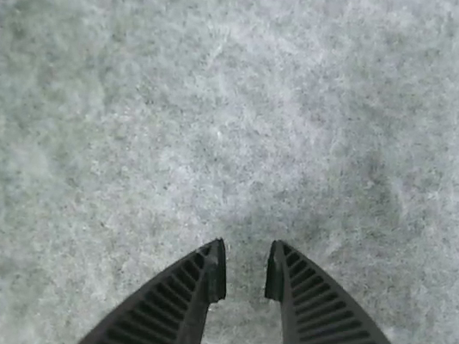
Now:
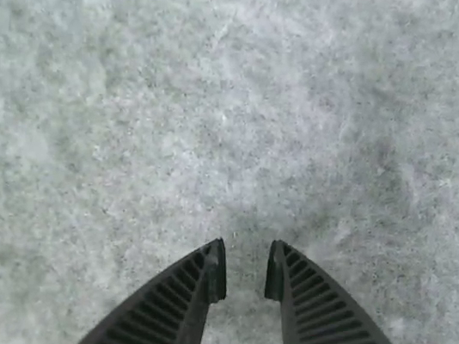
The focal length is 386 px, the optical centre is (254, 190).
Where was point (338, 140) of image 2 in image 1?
[329, 154]
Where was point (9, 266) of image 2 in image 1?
[9, 278]
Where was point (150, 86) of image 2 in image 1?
[148, 103]
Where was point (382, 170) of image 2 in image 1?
[371, 183]
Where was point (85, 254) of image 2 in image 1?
[83, 267]
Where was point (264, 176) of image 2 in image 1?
[257, 190]
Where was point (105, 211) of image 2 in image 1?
[103, 224]
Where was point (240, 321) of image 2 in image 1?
[234, 331]
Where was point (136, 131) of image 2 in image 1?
[133, 146]
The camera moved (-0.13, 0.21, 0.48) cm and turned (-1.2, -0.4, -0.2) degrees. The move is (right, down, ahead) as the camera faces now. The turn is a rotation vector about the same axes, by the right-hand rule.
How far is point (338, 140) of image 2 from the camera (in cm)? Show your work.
Match in image 1: (329, 154)
Lens distortion: small
Without the rotation = (329, 154) rotated by (1.2, 0.4, 0.2) degrees = (332, 146)
Shift in x = 332 − 338 = -6 px, too small to triangulate
Estimated depth ≈ 15.8 cm
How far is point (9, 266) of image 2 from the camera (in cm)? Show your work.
Match in image 1: (9, 278)
Lens distortion: small
Without the rotation = (9, 278) rotated by (1.2, 0.4, 0.2) degrees = (14, 268)
Shift in x = 14 − 9 = 5 px, too small to triangulate
Estimated depth ≈ 13.6 cm
